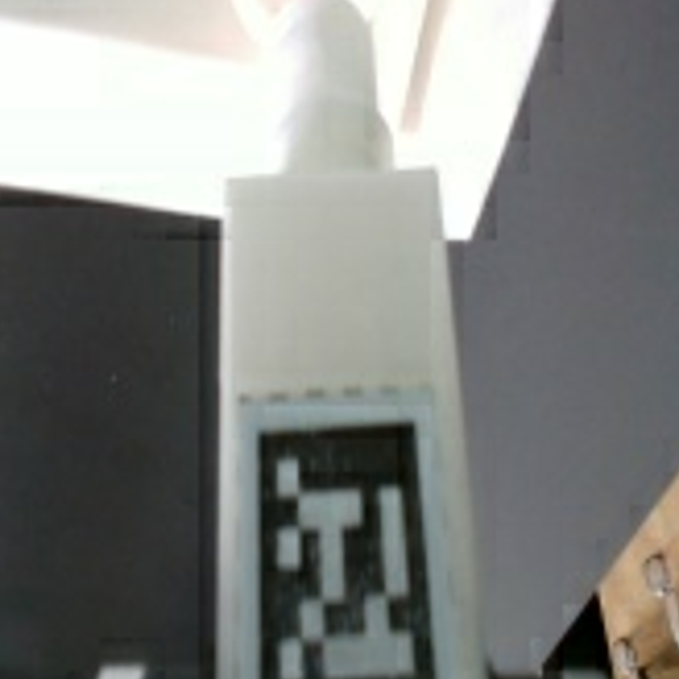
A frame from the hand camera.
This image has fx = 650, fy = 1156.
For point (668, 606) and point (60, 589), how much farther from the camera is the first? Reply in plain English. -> Measured from the camera, point (668, 606) sits behind point (60, 589) by 67.5 in.
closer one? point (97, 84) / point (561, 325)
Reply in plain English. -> Weighing point (97, 84) against point (561, 325) for camera distance, the nearer is point (97, 84).
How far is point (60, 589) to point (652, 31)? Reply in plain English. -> Going straight from point (60, 589) to point (652, 31) covers 10.5 in.
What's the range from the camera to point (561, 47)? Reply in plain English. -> In this image, the depth of point (561, 47) is roughly 7.1 in.
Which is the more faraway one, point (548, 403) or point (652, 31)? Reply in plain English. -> Depth comparison of point (548, 403) and point (652, 31): the farther is point (548, 403).
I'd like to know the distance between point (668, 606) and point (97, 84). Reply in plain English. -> A straight line from point (668, 606) to point (97, 84) would be 86.4 in long.
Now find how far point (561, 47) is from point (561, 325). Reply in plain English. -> In the real scene, point (561, 325) and point (561, 47) are separated by 2.9 in, point to point.
